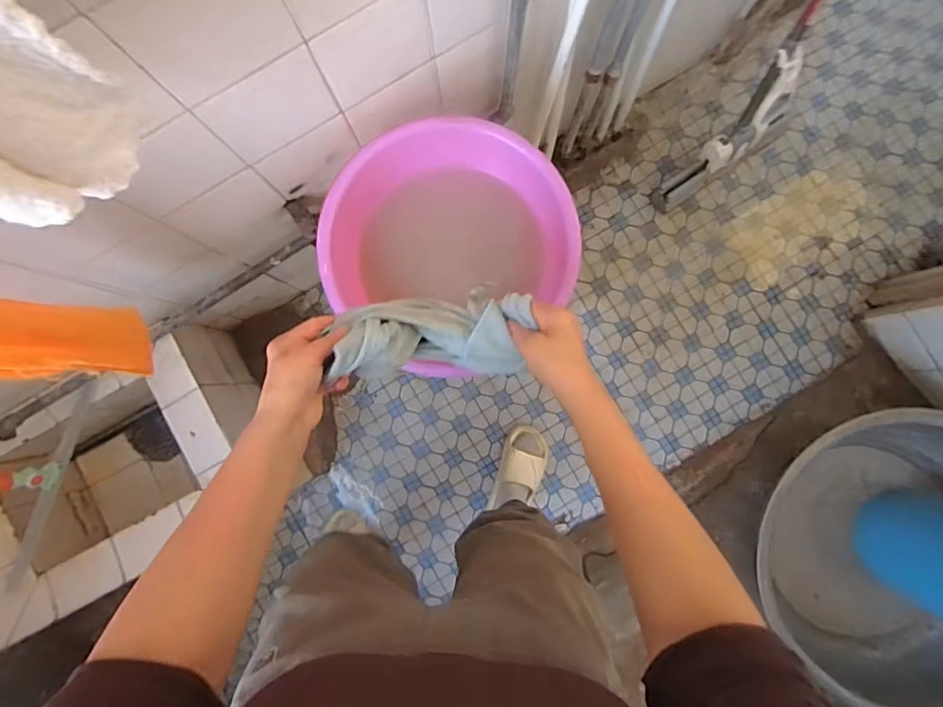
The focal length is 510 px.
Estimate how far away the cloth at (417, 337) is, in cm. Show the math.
Edge pixels: (331, 327), (534, 318)
Actual size ≈ 20.4 cm
Apparent size = √((534 − 331)² + (327 − 318)²) = 203 px
Depth = focal length × actual size ÷ apparent size = 510 × 20.4 ÷ 203 = 51.3 cm
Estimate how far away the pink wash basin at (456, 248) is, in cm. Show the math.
Edge pixels: (315, 230), (580, 228)
Actual size ≈ 39.6 cm
Apparent size = √((580 − 315)² + (230 − 228)²) = 265 px
Depth = focal length × actual size ÷ apparent size = 510 × 39.6 ÷ 265 = 76.2 cm
